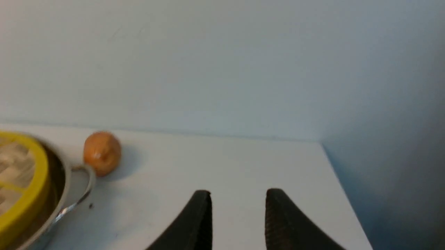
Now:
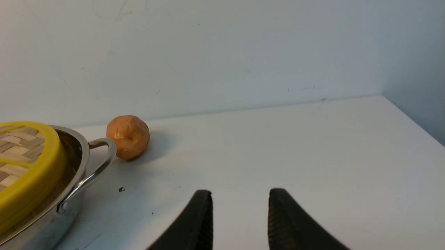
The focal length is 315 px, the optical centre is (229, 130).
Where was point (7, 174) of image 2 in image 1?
[4, 198]
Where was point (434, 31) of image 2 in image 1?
[368, 103]
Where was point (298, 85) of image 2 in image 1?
[255, 125]
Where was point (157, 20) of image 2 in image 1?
[143, 54]
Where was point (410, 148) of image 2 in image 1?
[328, 201]
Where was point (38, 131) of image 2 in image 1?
[28, 149]
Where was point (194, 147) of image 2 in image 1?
[159, 170]
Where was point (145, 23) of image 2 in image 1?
[132, 54]
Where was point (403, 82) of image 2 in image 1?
[339, 136]
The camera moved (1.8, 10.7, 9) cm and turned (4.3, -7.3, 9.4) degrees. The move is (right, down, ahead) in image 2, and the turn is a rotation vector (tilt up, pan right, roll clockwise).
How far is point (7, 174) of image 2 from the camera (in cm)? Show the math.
In image 1: (4, 198)
Lens distortion: small
Without the rotation = (4, 198) rotated by (-4.3, 7.3, -9.4) degrees = (70, 248)
Parallax in y = 248 - 174 = 74 px
Pixels from centre = 248 - 130 = 118 px
Depth = (focal length * move down - pixels from centre * move ahead) / parallax = (315 * 10.7 - 118 * 9) / 74 = (3370.5 - 1062) / 74 = 2308.5 / 74 = 31.2 cm
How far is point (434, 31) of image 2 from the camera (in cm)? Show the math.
In image 1: (368, 103)
Lens distortion: small
Without the rotation = (368, 103) rotated by (-4.3, 7.3, -9.4) degrees = (413, 99)
Parallax in y = 99 - 31 = 68 px
Pixels from centre = 99 - 130 = -31 px
Depth = (focal length * move down - pixels from centre * move ahead) / parallax = (315 * 10.7 - (-31) * 9) / 68 = (3370.5 - (-279)) / 68 = 3649.5 / 68 = 53.7 cm
